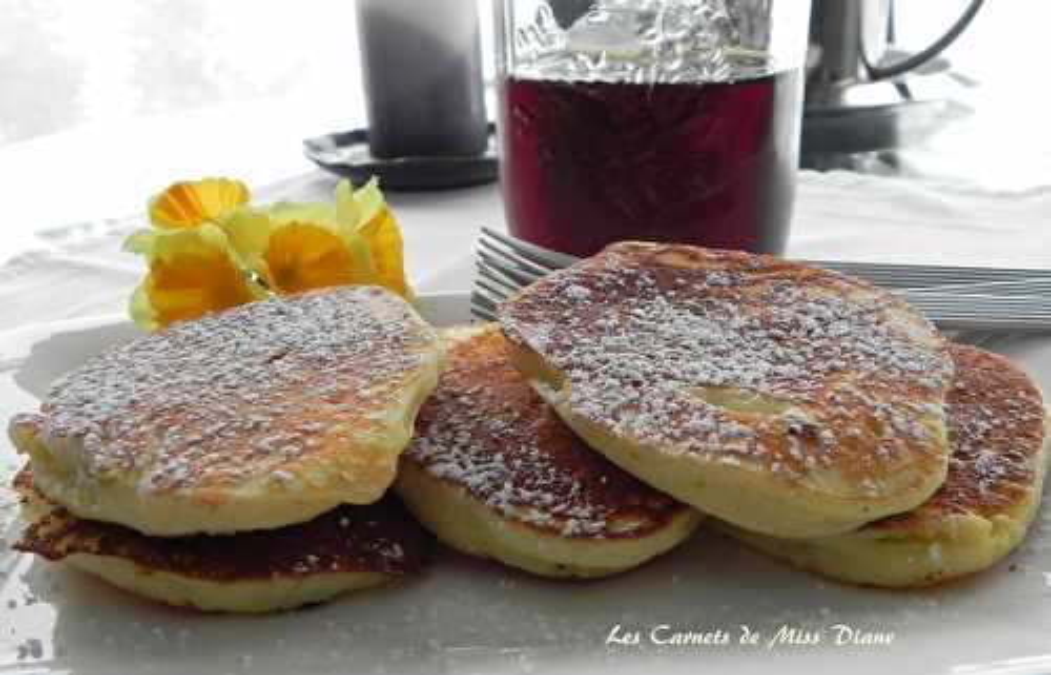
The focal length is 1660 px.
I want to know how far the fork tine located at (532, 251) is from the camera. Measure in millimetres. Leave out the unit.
456
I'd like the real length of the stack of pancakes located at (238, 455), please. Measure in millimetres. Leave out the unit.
87
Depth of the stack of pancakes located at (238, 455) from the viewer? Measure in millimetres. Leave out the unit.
330
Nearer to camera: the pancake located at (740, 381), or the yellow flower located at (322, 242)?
pancake
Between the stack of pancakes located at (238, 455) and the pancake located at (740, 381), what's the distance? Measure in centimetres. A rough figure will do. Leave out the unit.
10
